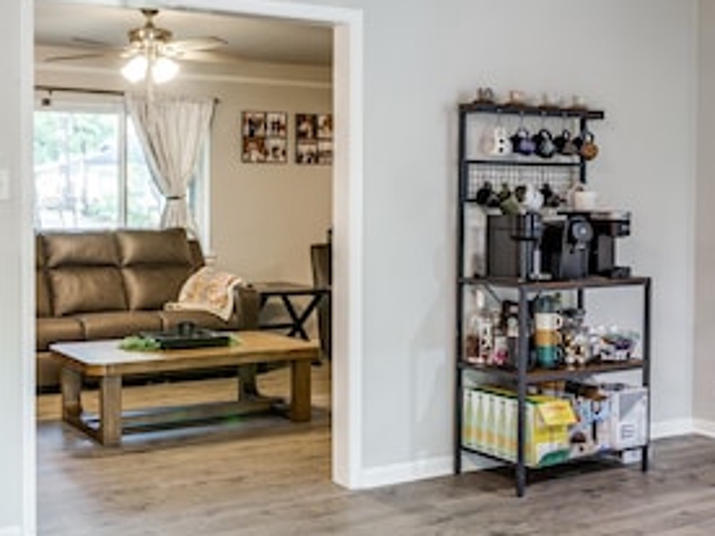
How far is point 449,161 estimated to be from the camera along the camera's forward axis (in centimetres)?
462

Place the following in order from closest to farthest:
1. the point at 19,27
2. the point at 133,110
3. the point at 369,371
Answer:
1. the point at 19,27
2. the point at 369,371
3. the point at 133,110

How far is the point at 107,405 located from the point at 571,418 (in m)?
2.21

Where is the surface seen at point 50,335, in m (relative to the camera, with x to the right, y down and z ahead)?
(-1.92, 0.43, 5.83)

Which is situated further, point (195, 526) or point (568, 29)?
point (568, 29)

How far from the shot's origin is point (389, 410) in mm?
4482

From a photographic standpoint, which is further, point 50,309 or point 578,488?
point 50,309

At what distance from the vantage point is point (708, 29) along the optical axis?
217 inches

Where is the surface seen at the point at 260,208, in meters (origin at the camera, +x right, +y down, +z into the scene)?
(-0.83, -0.50, 8.08)

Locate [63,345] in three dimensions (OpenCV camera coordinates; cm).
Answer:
(-169, 45, 536)

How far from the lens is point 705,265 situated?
220 inches

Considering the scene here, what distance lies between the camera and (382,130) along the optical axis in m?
4.36

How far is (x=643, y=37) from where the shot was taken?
17.5 ft

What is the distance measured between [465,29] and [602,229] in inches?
44.9

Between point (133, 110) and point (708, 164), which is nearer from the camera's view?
point (708, 164)

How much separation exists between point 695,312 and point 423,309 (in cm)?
184

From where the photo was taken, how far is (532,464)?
443 cm

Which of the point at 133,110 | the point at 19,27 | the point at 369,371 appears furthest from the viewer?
the point at 133,110

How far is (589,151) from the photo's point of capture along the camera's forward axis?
16.3 ft

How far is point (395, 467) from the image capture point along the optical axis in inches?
177

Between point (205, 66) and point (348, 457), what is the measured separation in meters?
4.22

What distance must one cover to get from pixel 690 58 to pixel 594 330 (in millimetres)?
1703

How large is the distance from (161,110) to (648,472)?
174 inches
